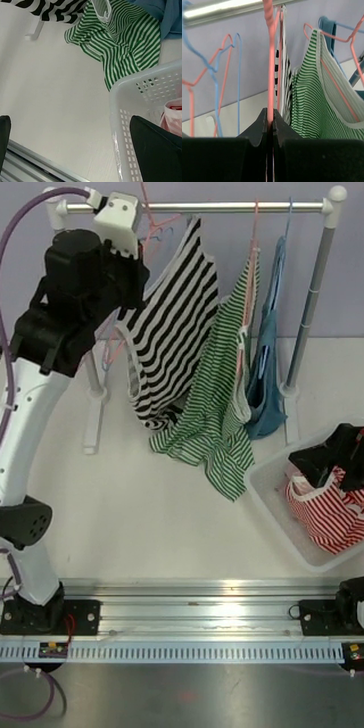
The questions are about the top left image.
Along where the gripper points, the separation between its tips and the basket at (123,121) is 4.6 inches.
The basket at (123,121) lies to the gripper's right.
